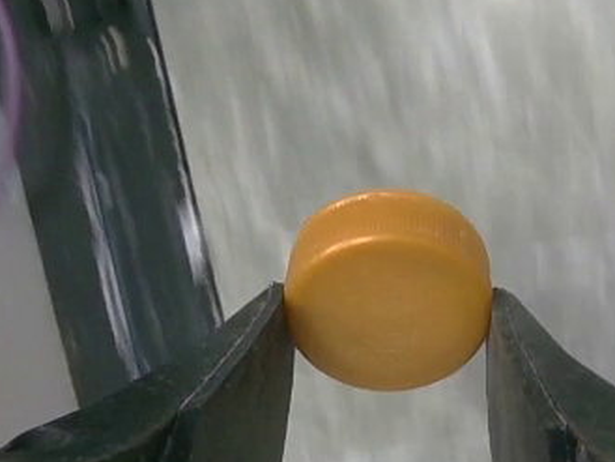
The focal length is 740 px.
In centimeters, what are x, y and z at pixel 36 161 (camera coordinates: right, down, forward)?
(-15.0, -3.9, 43.5)

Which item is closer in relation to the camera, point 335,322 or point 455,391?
point 335,322

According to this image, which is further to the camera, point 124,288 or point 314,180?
point 124,288

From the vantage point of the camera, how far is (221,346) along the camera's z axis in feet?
0.365

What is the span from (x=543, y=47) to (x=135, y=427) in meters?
0.239

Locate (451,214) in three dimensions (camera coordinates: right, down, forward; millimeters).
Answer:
(26, -3, 133)

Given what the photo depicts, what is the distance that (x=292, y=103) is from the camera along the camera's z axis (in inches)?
13.41

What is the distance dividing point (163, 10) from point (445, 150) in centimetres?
16.4

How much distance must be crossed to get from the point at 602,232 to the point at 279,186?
0.151m

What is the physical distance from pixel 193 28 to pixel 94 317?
171mm

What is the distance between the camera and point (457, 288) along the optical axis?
5.10 inches

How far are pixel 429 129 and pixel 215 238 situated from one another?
0.130 meters

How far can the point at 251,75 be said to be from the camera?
0.351 meters

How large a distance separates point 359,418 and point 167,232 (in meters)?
0.137

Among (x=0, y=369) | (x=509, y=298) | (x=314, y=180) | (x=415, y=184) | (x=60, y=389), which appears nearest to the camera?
(x=509, y=298)

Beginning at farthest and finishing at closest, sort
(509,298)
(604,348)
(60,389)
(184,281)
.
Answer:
(60,389), (184,281), (604,348), (509,298)

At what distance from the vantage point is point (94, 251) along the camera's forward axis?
42.2cm

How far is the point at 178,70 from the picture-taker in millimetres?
374

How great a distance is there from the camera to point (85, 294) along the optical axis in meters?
0.432

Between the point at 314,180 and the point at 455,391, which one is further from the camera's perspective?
the point at 314,180

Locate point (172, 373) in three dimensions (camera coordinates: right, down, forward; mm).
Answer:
(-17, 19, 101)

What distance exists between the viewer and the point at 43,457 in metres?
0.068

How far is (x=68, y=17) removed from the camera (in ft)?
1.321
